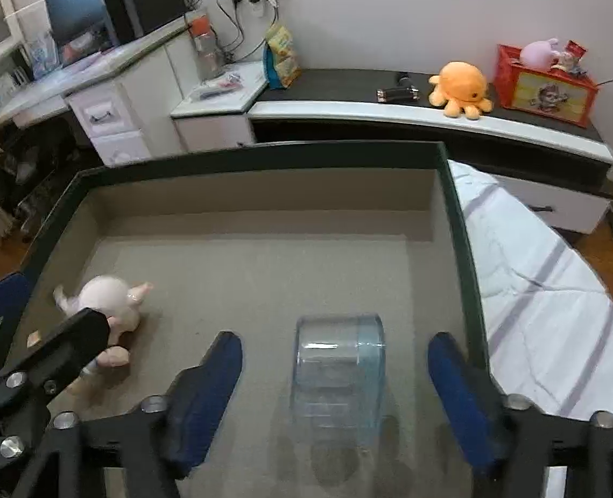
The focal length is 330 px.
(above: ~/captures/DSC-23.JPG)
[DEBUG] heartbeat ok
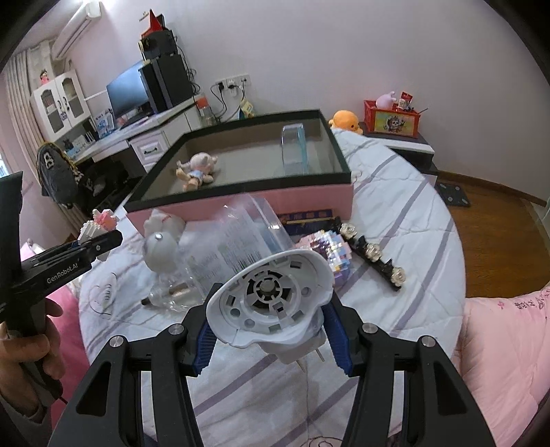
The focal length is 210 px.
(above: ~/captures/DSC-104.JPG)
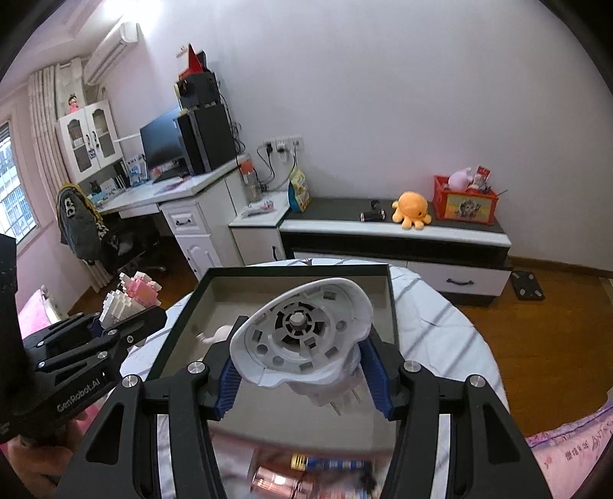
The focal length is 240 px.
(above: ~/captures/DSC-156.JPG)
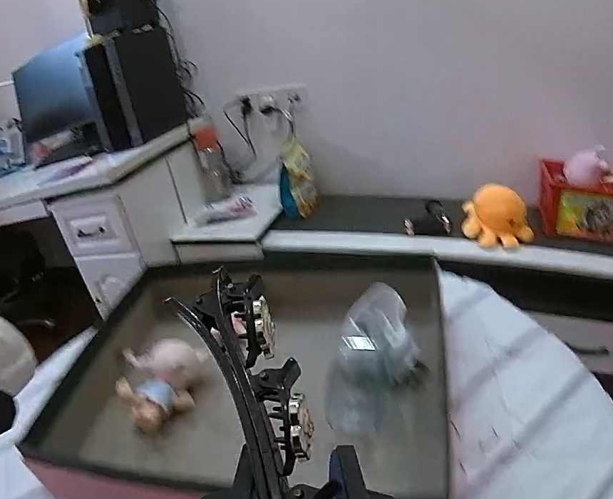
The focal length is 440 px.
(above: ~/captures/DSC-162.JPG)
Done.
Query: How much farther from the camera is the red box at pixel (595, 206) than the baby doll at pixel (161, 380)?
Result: Roughly 0.708 m
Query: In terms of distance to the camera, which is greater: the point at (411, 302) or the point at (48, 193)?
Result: The point at (48, 193)
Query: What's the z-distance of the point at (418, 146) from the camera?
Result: Roughly 1.345 m
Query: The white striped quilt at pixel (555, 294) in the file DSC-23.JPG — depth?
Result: Roughly 0.159 m
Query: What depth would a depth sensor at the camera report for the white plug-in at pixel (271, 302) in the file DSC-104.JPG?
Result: Roughly 0.094 m
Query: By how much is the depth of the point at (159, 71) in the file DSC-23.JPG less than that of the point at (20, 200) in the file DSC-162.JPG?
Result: 0.305 m
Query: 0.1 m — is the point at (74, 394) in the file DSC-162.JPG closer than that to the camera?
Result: No
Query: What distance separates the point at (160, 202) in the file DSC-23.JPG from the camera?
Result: Roughly 0.242 m
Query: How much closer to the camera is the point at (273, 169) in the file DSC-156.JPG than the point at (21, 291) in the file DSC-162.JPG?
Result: 0.276 m
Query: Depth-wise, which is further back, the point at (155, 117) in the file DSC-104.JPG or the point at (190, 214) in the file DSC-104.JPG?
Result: The point at (155, 117) in the file DSC-104.JPG
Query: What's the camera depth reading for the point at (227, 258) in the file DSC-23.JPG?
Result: Roughly 0.216 m
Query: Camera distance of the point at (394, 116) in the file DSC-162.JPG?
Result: Roughly 1.325 m
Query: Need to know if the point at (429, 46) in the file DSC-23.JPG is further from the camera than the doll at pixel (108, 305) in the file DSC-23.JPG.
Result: Yes
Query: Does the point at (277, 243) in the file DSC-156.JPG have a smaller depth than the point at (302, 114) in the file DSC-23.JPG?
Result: No
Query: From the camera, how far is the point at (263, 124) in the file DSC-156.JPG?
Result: Roughly 1.203 m
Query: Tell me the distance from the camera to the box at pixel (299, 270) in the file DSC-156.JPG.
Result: Roughly 0.341 m
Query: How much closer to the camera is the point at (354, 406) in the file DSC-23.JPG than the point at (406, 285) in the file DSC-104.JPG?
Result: 0.065 m
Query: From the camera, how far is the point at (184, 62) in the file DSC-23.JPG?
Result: Roughly 1.033 m
